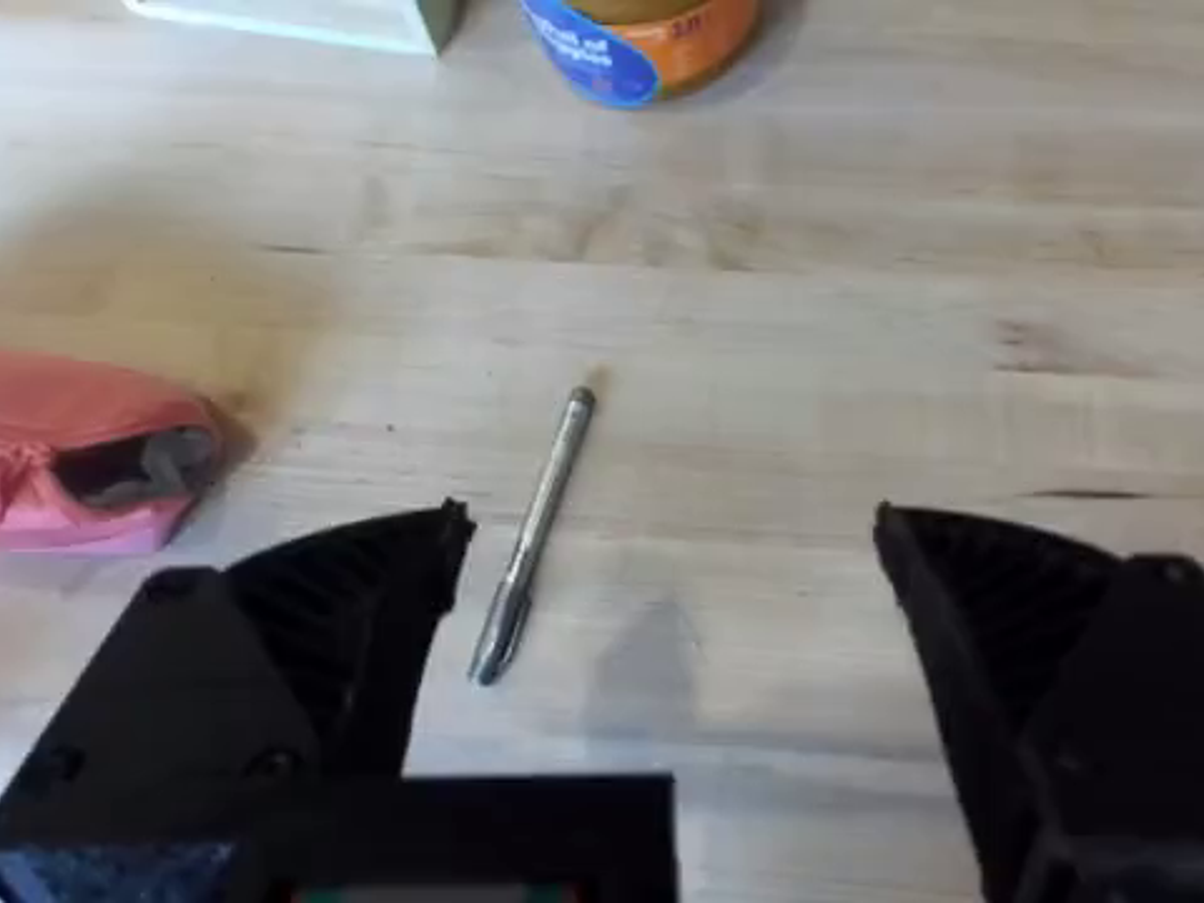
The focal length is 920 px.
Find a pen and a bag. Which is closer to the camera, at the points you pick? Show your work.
Pen: pixel (533, 533), depth ≈ 41.2 cm
Bag: pixel (1, 465), depth ≈ 35.3 cm
Compare the depths: 35.3 < 41.2
Answer: bag
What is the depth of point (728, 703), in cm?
39.5
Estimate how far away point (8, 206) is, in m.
0.48
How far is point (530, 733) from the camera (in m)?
0.40
